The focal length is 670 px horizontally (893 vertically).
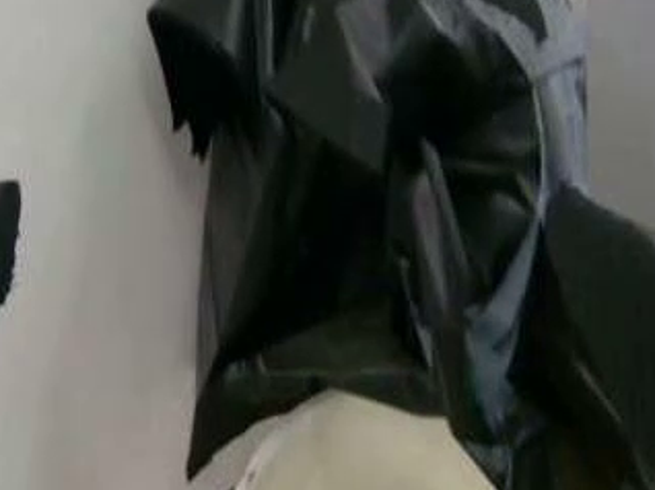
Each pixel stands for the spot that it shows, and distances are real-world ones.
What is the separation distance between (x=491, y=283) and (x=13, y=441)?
0.352 m

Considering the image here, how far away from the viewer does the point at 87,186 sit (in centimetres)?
43.6

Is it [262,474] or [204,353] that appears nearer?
[262,474]

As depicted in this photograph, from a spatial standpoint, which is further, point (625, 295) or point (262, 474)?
point (262, 474)

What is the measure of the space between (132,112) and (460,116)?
0.212 meters

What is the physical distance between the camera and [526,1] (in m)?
0.421

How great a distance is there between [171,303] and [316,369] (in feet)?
0.422

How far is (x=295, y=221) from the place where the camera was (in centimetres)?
45.9

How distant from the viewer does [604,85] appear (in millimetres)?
759

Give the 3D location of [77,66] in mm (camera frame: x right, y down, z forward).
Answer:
(-157, -84, 397)

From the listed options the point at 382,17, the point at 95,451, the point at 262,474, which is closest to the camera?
the point at 382,17

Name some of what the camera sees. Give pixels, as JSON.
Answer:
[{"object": "bag", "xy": [394, 141]}]

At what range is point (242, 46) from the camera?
0.386m

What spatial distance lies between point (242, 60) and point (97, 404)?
26.0 centimetres

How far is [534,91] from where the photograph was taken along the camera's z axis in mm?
399

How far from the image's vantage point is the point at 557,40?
1.372 feet

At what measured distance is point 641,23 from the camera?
708mm

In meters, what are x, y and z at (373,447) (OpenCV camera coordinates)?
(0.034, 0.118, 0.531)
